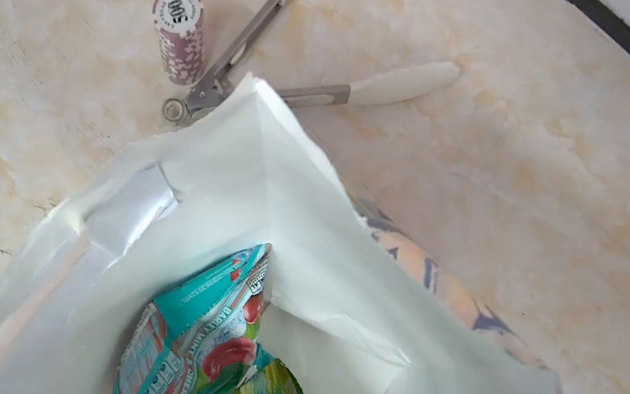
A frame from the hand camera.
The surface at (469, 184) and the surface at (583, 91): distance (mm)? A rough figure will do. 128 millimetres
Estimate, in the real 3D scene, the distance from the surface at (248, 62) to the surface at (300, 368). (in mm) A rough figure will do. 255 millimetres
How far into the scene is the surface at (304, 387), counting from the camera (mm)? A rough figure will do. 339 millimetres
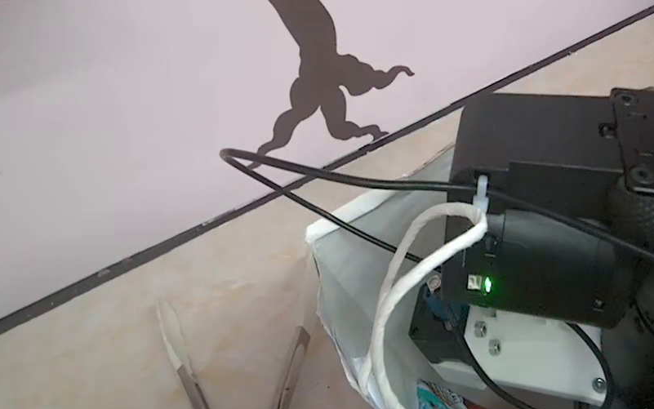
The surface at (117, 387) and the surface at (297, 37): distance (mm)? A rough figure will do. 390 millimetres
Estimate, in the real 3D scene, the distance from the surface at (407, 17) to the surface at (239, 41). (in mm) A rough figure will do. 219 millimetres
How far into the scene is the surface at (297, 37), counting from the camera (mm)? A rough figure will do. 646 millimetres
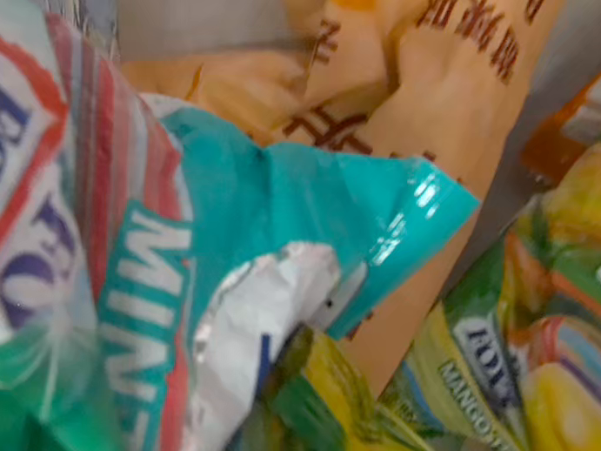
The surface at (366, 3) and the surface at (140, 319): distance (mm)? A rough figure will do. 166 millimetres
Estimate, in the real 3D scene, the distance from the surface at (57, 110) to the surface at (3, 164). (in mm) A rough figure will do. 11 millimetres
How far into the scene is the surface at (366, 3), counting from the camera (mm)? A rough figure will do. 215 millimetres
